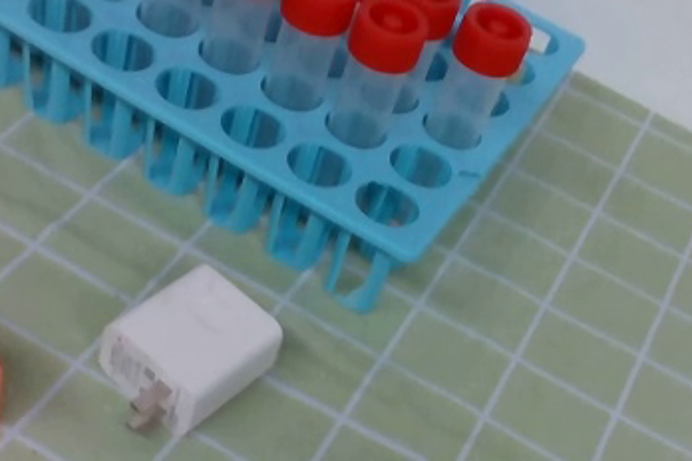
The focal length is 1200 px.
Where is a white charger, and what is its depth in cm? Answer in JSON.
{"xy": [197, 342], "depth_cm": 43.5}
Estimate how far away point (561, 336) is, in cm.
52.3
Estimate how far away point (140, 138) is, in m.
0.524
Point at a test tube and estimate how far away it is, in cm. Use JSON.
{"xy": [494, 34], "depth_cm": 47.0}
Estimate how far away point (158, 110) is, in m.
0.479
